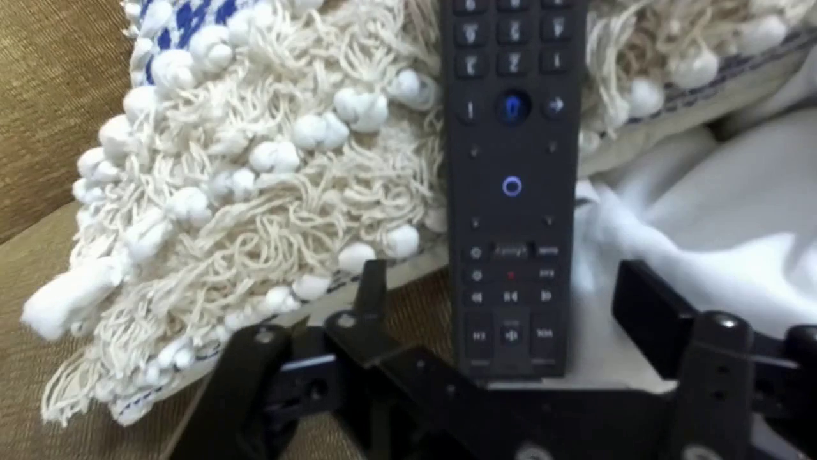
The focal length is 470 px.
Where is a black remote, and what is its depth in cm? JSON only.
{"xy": [512, 39], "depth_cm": 13.9}
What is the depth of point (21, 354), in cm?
38.4
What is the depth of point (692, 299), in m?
0.148
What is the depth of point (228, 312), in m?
0.184
